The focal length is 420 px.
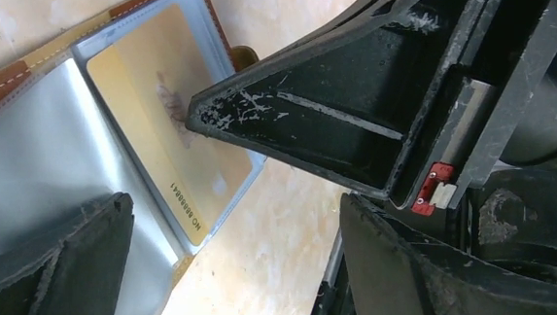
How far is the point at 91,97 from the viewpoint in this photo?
0.130m

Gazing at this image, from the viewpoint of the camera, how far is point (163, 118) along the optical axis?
0.156 metres

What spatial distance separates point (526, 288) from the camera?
0.073 m

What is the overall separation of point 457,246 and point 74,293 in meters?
0.284

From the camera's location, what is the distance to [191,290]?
183 millimetres

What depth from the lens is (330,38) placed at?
0.485 feet

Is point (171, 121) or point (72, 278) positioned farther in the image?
point (171, 121)

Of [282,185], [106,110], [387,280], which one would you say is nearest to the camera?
[387,280]

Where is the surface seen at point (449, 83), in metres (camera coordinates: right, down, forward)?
(0.056, -0.024, 0.144)

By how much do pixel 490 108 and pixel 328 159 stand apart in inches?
2.23

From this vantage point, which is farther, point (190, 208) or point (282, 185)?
point (282, 185)

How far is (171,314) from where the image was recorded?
172 mm

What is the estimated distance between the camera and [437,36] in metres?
0.145

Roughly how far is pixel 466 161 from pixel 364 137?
0.116 ft

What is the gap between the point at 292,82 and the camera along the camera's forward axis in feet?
0.506

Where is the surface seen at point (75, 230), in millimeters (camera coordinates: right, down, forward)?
(-51, 19, 101)

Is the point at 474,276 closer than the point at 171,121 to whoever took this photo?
Yes

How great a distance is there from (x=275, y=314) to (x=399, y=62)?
0.523ft

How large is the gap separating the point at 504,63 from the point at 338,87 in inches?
2.07

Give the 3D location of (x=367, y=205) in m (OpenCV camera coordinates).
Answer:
(0.027, 0.015, 0.134)

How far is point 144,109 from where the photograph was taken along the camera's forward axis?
0.148m

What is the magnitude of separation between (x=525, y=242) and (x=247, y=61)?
0.202 m

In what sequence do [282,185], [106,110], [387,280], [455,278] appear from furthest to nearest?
[282,185] > [106,110] > [387,280] > [455,278]
